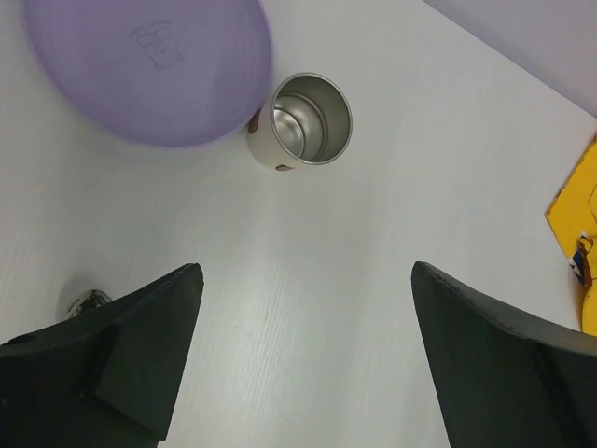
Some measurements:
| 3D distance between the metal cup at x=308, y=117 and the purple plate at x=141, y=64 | 15.9 centimeters |
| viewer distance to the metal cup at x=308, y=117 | 36.7 centimeters |
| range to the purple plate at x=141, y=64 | 32.0 centimeters |
